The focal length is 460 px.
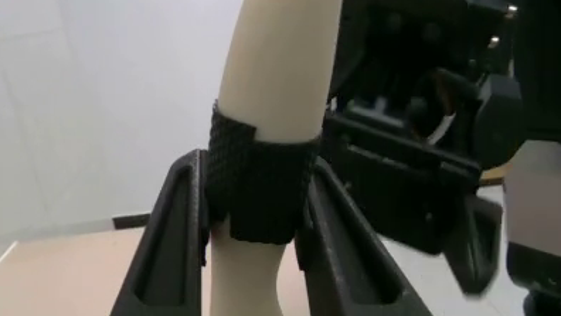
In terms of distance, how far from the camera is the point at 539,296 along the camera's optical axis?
48.4cm

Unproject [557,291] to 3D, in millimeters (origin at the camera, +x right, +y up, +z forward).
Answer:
(247, -121, 443)

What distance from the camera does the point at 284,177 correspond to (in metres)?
0.095

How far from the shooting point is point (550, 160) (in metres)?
0.413

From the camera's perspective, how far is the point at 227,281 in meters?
0.110

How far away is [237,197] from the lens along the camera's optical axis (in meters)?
0.095

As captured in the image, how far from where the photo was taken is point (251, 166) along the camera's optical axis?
92 mm

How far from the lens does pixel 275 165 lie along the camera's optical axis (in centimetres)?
9.3

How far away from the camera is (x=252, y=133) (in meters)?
0.090

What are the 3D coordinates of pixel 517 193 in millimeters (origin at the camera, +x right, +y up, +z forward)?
(208, -33, 439)

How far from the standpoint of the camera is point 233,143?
0.093 m
